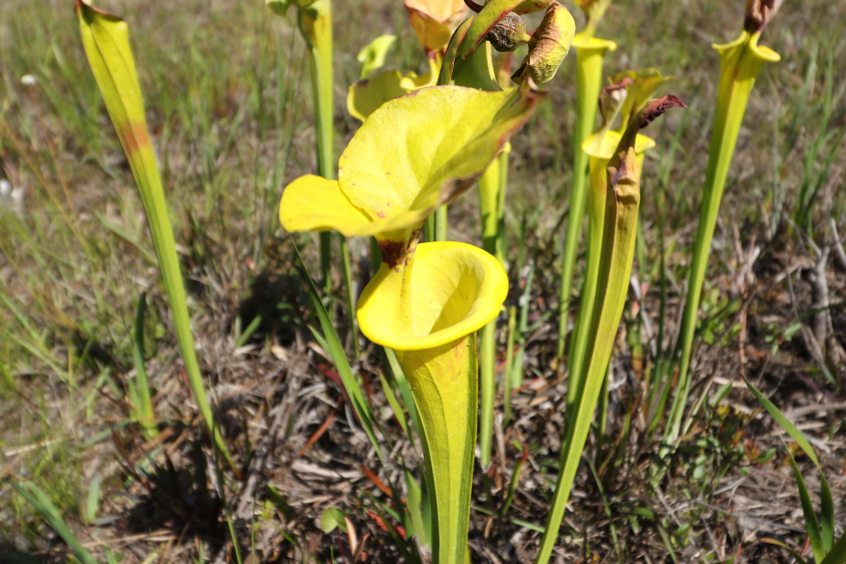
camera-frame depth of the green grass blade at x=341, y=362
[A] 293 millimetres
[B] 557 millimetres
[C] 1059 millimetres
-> [B] 557 millimetres
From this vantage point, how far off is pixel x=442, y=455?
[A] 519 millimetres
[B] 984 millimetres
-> [A] 519 millimetres
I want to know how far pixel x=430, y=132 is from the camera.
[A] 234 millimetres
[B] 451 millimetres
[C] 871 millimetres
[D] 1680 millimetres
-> [B] 451 millimetres
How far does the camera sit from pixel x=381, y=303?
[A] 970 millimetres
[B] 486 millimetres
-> [B] 486 millimetres
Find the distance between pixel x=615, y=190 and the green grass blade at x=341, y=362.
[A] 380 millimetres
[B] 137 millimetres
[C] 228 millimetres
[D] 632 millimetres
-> [C] 228 millimetres
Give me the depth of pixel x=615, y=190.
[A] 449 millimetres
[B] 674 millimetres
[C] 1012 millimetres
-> [A] 449 millimetres
